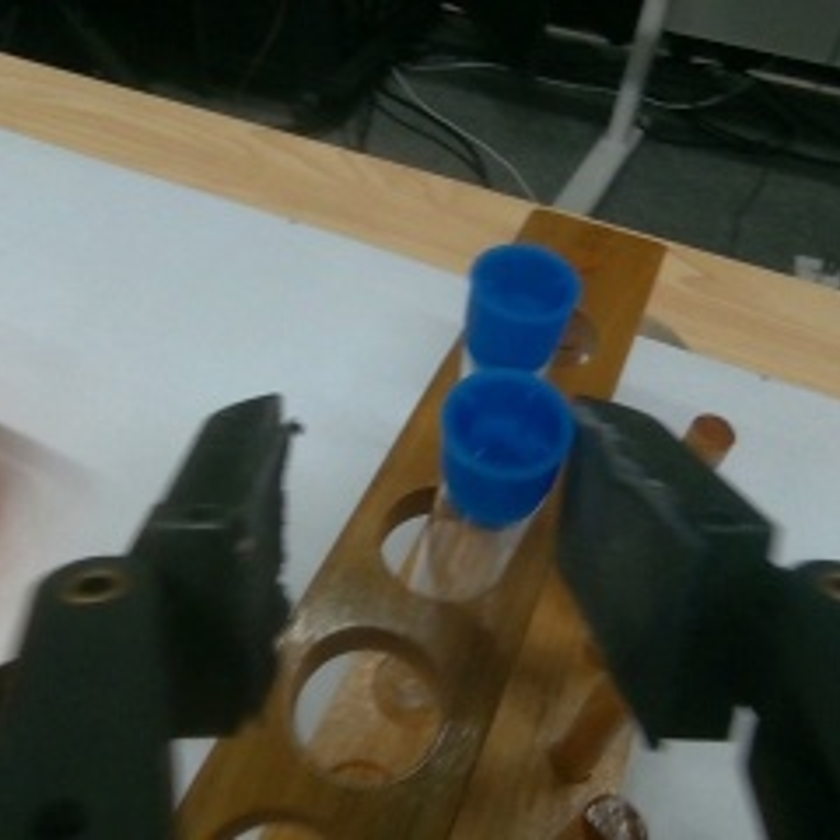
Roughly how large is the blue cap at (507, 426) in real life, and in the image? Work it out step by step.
Real span: about 1.7 cm
Edge pixels: (507, 372), (507, 523)
Span in the image = 523 - 372 = 151 px
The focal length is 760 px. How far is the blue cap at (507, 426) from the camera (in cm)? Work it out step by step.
Depth = focal length * real span / span in the image = 760 * 1.7 / 151 = 8.6 cm
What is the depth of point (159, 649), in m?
0.060
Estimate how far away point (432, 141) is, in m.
1.615
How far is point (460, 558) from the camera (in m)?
0.114
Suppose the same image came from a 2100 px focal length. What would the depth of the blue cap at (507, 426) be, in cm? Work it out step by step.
Depth = focal length * real span / span in the image = 2100 * 1.7 / 151 = 23.6 cm
